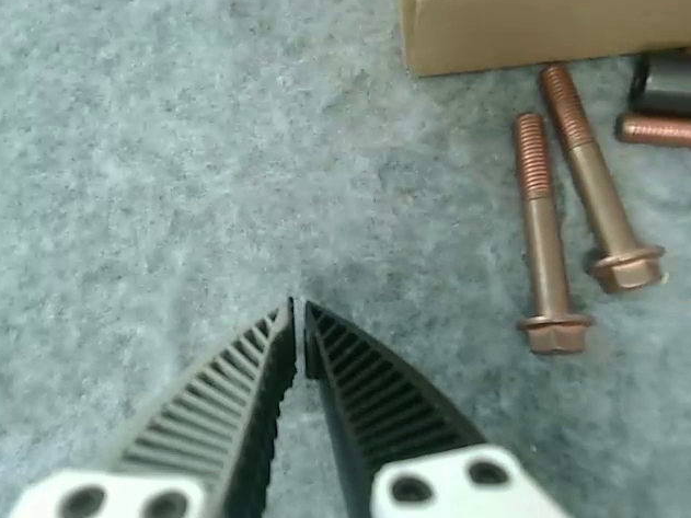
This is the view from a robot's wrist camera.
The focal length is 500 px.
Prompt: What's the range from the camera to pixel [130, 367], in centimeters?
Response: It's about 14.5 cm away.

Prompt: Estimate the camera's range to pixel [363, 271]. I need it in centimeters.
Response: Roughly 14.6 cm.

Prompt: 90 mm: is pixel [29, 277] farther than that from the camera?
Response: yes

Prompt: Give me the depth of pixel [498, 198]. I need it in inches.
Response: Roughly 5.8 in from the viewpoint.

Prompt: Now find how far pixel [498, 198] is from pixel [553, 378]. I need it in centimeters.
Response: ~5.2 cm

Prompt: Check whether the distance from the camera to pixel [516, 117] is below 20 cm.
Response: yes

